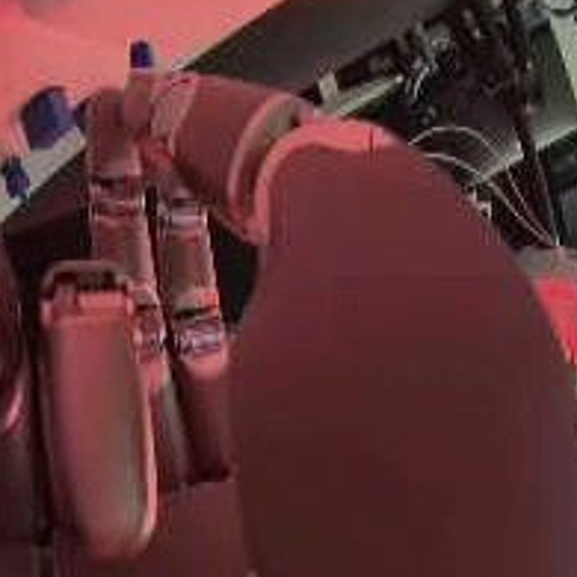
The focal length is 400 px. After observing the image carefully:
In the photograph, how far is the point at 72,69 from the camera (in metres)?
0.15

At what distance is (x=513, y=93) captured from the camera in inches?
20.72

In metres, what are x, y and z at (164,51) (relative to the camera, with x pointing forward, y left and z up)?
(0.198, 0.069, 0.106)

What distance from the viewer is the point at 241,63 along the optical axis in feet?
1.03

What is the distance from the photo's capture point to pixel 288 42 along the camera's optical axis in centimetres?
33.0

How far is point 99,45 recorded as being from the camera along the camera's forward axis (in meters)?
0.15

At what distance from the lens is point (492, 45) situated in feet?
1.63

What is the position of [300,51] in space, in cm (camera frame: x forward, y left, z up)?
(37.7, -1.4, 19.3)

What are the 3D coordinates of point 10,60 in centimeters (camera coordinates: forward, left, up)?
(11.9, 10.7, 6.9)

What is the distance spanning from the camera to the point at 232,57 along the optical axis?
0.29m

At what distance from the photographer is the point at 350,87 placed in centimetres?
151.0

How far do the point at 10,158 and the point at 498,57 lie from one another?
0.60 metres

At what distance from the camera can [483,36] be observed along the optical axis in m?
0.51
